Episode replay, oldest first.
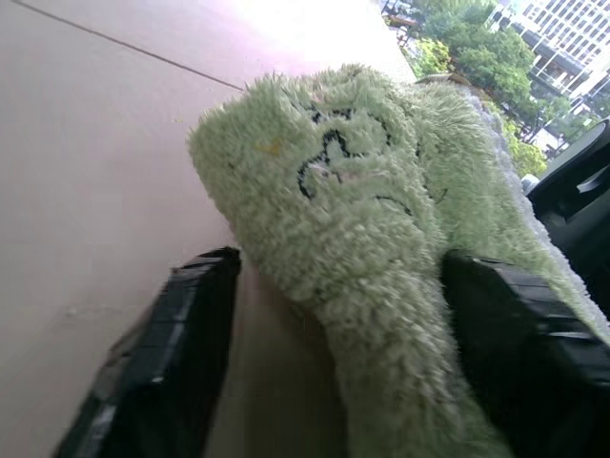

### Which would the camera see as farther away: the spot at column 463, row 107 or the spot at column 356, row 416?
spot at column 463, row 107

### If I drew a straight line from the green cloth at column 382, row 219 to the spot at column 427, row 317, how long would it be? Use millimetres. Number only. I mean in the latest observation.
22

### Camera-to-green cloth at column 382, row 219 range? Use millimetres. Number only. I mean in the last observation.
79

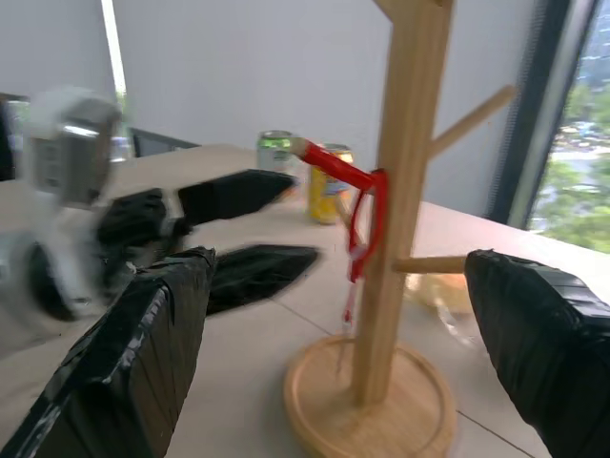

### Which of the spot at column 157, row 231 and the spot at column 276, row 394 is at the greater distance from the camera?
spot at column 276, row 394

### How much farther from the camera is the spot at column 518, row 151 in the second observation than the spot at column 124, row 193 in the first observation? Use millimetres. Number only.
545

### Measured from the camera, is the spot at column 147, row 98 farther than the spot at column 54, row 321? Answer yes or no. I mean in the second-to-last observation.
Yes

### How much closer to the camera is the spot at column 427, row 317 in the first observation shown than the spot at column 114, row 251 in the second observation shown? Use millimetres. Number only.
123

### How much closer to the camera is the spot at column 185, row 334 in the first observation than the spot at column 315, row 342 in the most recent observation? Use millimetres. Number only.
269

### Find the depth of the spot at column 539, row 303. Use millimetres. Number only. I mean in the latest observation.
69

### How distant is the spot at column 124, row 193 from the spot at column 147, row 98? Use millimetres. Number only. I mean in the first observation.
64

